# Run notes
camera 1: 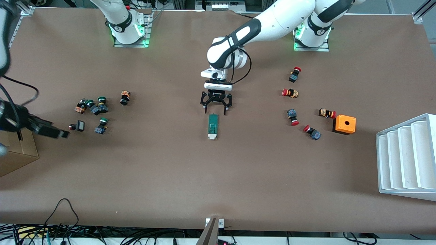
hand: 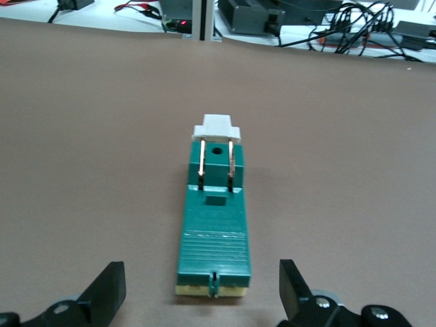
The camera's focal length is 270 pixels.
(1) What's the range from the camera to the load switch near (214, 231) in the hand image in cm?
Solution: 16.4 centimetres
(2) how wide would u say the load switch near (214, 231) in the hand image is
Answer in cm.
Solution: 4.1 centimetres
